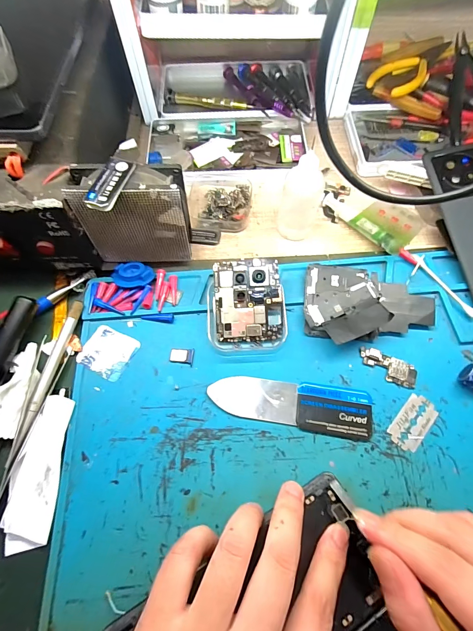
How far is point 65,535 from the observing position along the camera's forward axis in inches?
7.91

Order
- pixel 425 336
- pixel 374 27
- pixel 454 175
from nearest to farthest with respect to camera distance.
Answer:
pixel 425 336 → pixel 454 175 → pixel 374 27

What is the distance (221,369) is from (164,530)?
0.368 feet

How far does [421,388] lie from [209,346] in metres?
0.168

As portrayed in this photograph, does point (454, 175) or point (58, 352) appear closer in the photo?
point (58, 352)

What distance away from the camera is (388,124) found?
36.4 cm

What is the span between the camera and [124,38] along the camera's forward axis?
0.958ft

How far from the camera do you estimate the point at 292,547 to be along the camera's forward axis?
161mm

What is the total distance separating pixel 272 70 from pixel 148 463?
0.469 m

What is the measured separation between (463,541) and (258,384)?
0.462 feet

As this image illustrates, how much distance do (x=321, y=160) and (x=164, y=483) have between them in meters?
0.348

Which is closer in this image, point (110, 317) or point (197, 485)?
point (197, 485)

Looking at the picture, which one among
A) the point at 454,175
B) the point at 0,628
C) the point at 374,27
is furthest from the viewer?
the point at 374,27

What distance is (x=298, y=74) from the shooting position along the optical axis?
0.397 m

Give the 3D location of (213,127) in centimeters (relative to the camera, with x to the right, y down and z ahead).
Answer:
(-2.7, -22.0, 36.3)

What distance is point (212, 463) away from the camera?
0.218m

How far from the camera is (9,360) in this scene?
240mm

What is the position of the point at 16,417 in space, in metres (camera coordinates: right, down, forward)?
(-0.159, 0.074, 0.225)

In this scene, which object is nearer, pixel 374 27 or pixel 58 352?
pixel 58 352

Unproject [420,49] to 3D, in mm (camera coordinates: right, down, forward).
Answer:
(222, -322, 376)

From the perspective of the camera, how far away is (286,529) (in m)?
0.170

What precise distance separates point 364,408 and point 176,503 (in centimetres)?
14.9

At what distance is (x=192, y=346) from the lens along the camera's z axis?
0.253 m
